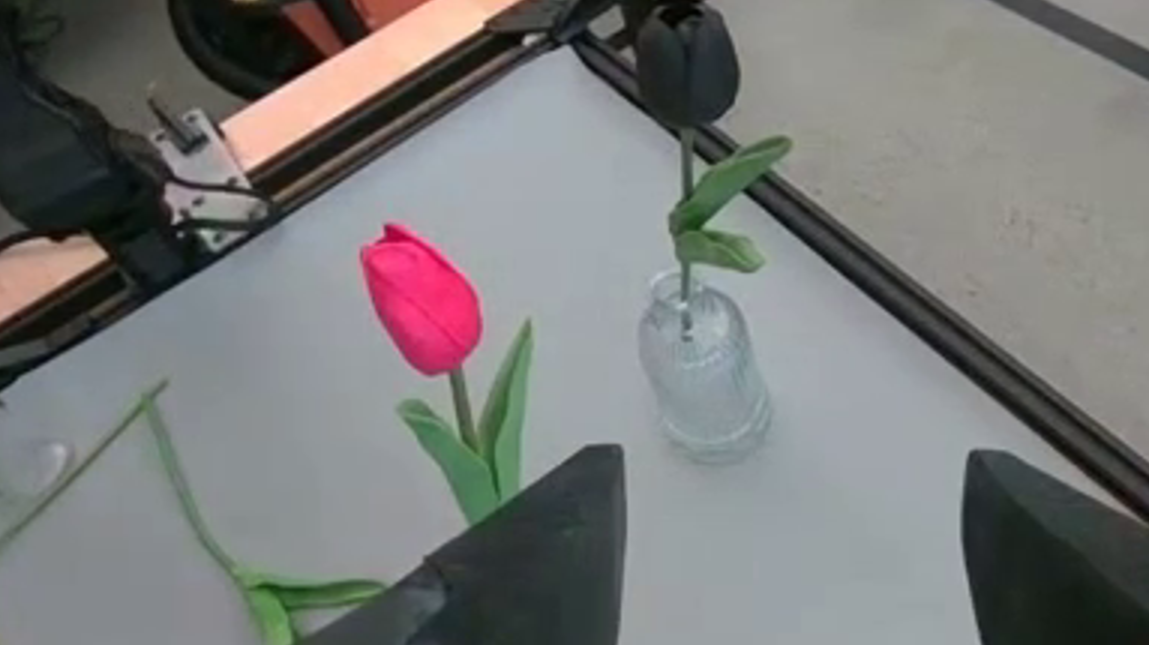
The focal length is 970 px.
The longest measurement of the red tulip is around 4.5 centimetres.
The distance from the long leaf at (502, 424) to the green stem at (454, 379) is 2.1 centimetres.
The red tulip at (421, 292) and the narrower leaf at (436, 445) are 5.4 centimetres apart.
